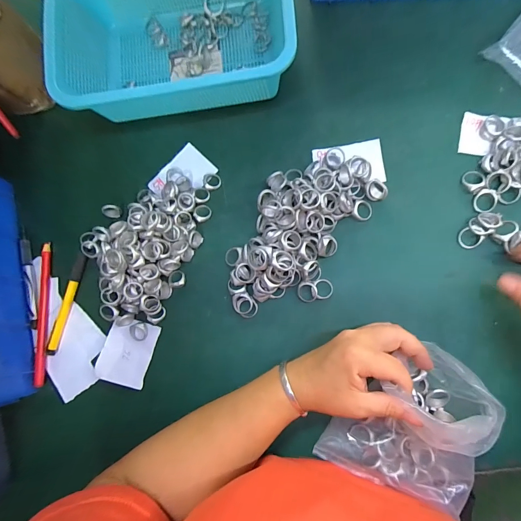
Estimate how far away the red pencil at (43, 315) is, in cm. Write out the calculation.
Opposite edges: (46, 242), (38, 388)
True size parallel to the image plane ≈ 17.8 cm
Apparent size = √((46 − 38)² + (388 − 242)²) = 146 px
Focal length ≈ 310 px
Distance from the camera = focal length × true size / apparent size = 310 × 17.8 / 146 = 37.8 cm
